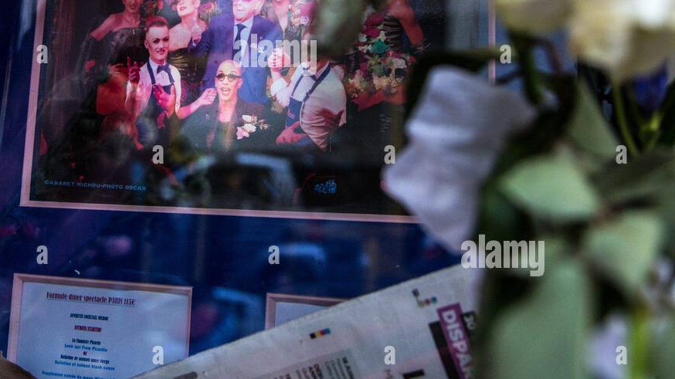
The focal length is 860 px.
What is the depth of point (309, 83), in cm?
52.1
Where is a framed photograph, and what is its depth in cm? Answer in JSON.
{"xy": [230, 60], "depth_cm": 53.8}
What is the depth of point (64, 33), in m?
0.581
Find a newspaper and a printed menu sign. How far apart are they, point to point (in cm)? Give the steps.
Newspaper: at (346, 346), depth ~ 46.5 cm
Printed menu sign: at (95, 329), depth ~ 54.1 cm
Difference across the image ~ 15.3 cm
Depth difference = 54.1 - 46.5 = 7.6 cm
Straight-line distance = sqrt(difference across the image**2 + depth difference**2) = sqrt(15.3**2 + 7.6**2) = 17.1 cm
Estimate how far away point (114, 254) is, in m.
0.544
